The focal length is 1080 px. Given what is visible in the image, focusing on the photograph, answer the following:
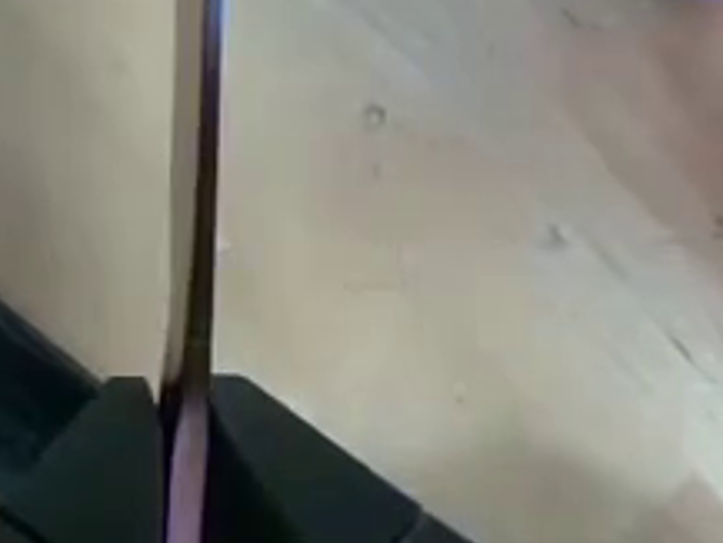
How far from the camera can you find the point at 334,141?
0.401ft

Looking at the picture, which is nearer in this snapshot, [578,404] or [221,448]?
[221,448]

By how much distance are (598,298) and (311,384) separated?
0.114ft

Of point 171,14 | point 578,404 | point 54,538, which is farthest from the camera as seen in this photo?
point 578,404

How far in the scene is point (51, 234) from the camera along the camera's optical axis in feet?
0.378

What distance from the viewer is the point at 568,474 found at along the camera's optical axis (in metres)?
0.141

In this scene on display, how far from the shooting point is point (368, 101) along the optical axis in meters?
0.122

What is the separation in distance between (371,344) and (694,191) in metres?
0.041

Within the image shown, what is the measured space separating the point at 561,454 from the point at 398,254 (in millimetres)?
33

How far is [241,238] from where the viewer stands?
0.398ft

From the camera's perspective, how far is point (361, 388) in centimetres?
13.0

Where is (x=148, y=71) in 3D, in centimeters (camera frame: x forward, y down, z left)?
(11.4, -2.1, 2.3)

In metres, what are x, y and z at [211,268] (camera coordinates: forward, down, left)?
(0.121, 0.000, 0.017)

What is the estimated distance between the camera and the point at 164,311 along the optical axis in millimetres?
121

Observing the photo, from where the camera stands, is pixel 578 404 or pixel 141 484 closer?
pixel 141 484

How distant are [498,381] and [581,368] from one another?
0.40 inches

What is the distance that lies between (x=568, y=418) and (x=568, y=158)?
31 millimetres

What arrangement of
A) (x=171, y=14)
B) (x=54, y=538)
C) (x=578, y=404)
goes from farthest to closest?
(x=578, y=404)
(x=171, y=14)
(x=54, y=538)

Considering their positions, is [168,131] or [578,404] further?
[578,404]

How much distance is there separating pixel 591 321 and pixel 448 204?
23 millimetres

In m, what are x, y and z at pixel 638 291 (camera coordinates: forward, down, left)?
(0.137, 0.002, -0.031)

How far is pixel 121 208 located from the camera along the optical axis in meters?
0.117

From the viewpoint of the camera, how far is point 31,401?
115mm
